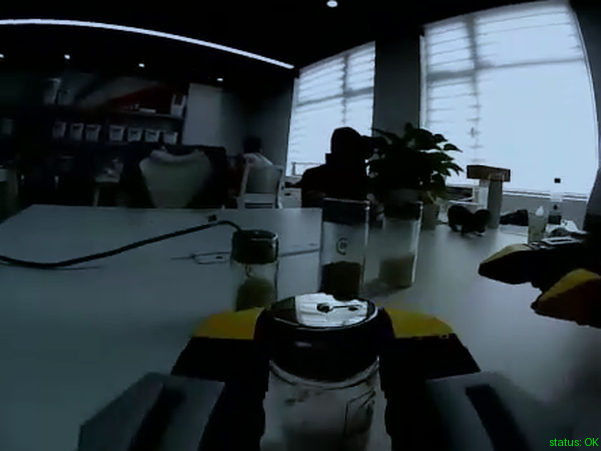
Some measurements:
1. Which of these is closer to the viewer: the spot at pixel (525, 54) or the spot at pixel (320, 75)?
The spot at pixel (525, 54).
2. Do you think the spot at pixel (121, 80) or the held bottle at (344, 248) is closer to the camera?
The held bottle at (344, 248).
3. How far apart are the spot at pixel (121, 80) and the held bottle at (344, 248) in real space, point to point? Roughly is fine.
533 centimeters.
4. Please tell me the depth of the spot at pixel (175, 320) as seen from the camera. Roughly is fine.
25 centimeters.
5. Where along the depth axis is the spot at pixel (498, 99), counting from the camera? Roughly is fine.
185 centimeters.
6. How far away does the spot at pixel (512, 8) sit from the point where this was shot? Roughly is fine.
148 centimeters.
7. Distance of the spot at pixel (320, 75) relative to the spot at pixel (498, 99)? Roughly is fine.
265 centimeters.
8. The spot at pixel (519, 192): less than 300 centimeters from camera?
Yes.
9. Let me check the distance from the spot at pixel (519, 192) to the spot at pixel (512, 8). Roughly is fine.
177 centimeters.
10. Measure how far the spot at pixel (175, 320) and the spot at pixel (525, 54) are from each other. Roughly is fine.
285 centimeters.
